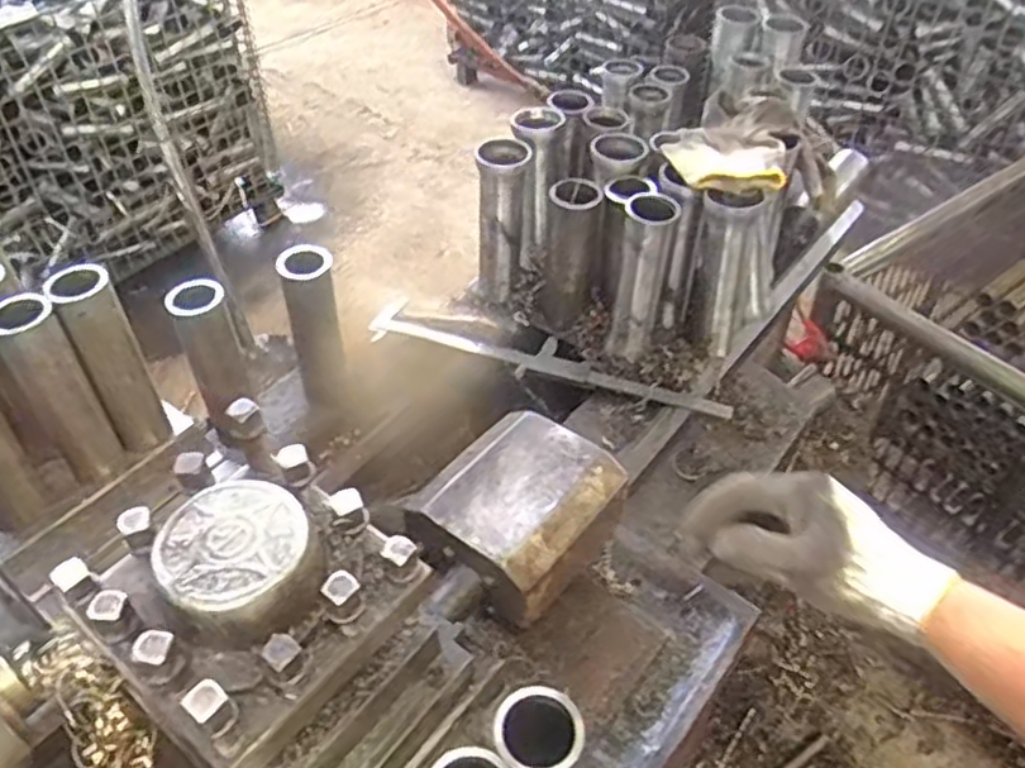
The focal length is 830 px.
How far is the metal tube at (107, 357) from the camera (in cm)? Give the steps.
Endpoints: (67, 267), (160, 444)
Actual size ~ 16.4 cm
Apparent size = sqrt((160 - 67)**2 + (444 - 267)**2) = 200 px
Distance from the camera = focal length * actual size / apparent size = 830 * 16.4 / 200 = 68.1 cm
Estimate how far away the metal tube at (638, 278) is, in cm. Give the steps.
Endpoints: (655, 192), (631, 364)
Actual size ~ 17.8 cm
Apparent size = sqrt((655 - 631)**2 + (364 - 192)**2) = 174 px
Distance from the camera = focal length * actual size / apparent size = 830 * 17.8 / 174 = 84.9 cm
